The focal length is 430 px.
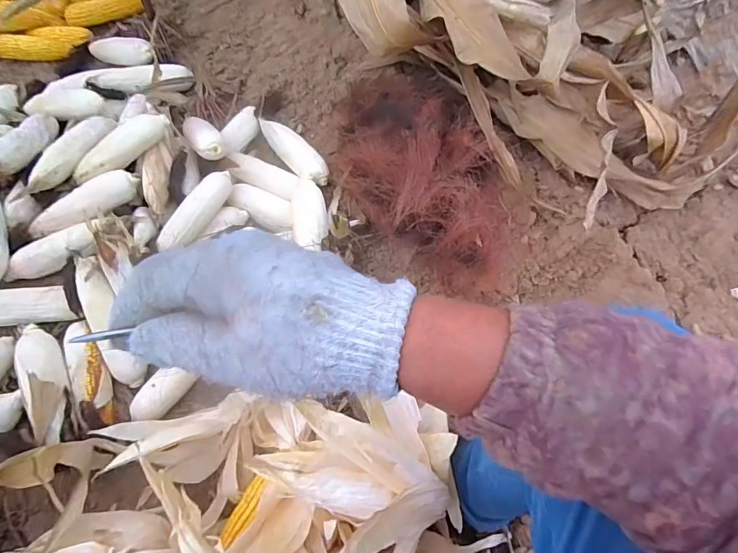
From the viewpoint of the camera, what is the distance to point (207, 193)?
75.9 centimetres

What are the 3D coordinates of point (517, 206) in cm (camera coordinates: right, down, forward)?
(24.1, -11.5, 72.1)

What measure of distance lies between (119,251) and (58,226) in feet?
0.521

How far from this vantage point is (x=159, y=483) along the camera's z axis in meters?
0.516

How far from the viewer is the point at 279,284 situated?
7.90 inches

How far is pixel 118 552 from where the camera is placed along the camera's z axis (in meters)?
0.529

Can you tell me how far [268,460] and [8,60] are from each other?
1210 millimetres

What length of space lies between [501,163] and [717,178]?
0.482m

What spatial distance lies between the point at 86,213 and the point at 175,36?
58.5 centimetres

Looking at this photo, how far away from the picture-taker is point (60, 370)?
637mm

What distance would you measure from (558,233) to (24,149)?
0.948 meters

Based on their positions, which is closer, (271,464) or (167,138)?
(271,464)

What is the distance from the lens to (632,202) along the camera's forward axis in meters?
0.775

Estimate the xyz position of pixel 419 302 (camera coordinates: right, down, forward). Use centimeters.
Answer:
(2.5, 1.3, 21.5)

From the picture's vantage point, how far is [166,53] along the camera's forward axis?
0.997 m

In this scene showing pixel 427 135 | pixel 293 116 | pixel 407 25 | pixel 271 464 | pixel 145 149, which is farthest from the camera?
pixel 293 116

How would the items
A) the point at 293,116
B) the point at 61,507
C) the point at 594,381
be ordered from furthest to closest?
1. the point at 293,116
2. the point at 61,507
3. the point at 594,381

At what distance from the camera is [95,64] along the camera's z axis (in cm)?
103.7

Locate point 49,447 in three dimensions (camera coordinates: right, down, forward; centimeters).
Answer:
(-40.9, 21.9, 53.5)

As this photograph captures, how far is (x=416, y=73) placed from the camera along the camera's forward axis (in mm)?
871

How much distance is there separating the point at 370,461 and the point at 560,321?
0.290 m

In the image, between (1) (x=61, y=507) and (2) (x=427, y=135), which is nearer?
(1) (x=61, y=507)
